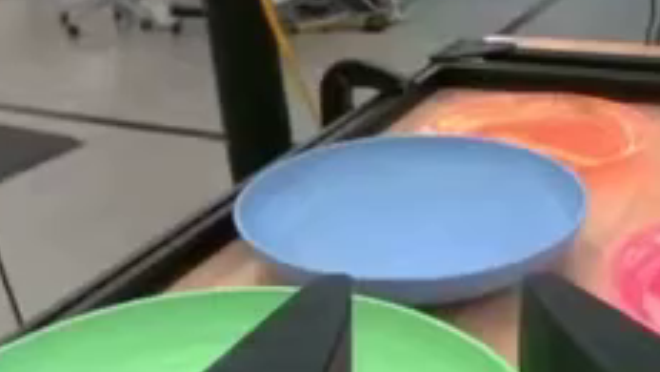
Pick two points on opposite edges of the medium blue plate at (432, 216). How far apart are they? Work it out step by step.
Physical size ≈ 19.6 cm
Edges: (235, 220), (584, 220)
Size in pixels = 584 - 235 = 349 px
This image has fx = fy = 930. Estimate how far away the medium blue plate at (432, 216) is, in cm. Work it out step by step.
Distance from the camera = focal length × physical size / size in pixels = 930 × 19.6 / 349 = 52.2 cm
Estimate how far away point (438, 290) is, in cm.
45.5
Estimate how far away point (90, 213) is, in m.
3.04
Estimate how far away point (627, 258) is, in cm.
49.9
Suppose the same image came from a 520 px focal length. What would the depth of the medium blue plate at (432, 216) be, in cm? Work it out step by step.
Distance from the camera = focal length × physical size / size in pixels = 520 × 19.6 / 349 = 29.2 cm
